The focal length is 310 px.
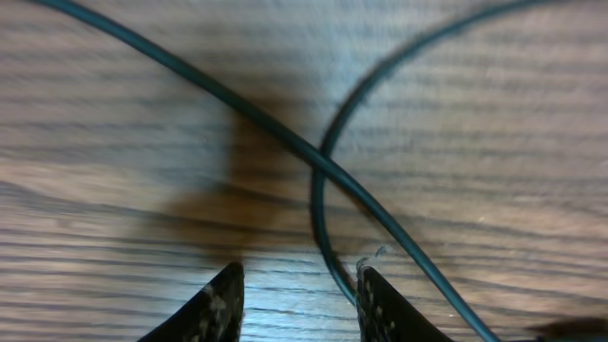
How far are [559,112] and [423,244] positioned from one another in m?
0.066

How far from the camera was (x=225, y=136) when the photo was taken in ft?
0.316

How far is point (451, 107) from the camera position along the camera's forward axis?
0.335 ft

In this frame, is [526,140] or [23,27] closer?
[23,27]

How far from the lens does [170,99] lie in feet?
0.304

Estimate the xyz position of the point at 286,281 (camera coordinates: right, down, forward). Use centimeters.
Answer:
(-0.6, 3.8, 10.8)

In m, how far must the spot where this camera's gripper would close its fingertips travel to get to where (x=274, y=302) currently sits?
0.021

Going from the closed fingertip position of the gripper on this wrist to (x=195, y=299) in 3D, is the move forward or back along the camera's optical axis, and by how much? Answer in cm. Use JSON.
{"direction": "back", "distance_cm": 2.6}

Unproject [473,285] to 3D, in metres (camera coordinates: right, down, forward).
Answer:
(0.064, 0.043, 0.116)

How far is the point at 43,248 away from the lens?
0.097m

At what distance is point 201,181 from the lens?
9.8cm

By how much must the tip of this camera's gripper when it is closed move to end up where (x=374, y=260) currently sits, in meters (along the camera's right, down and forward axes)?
(0.026, -0.002, 0.015)

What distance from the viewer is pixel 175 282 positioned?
104 mm

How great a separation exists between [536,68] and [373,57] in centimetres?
5.7

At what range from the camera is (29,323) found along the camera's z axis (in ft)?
0.333

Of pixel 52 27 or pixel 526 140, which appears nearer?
pixel 52 27

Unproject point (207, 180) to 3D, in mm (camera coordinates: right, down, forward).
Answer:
(-31, 3, 98)

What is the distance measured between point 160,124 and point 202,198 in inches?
1.02

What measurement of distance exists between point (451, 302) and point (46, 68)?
0.153 metres

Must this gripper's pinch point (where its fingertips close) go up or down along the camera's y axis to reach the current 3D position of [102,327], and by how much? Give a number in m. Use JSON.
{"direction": "down", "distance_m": 0.019}

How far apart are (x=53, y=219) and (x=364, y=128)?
4.04 inches

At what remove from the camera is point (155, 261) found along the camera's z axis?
0.102m

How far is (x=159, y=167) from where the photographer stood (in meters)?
0.096

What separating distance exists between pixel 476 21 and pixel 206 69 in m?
0.086
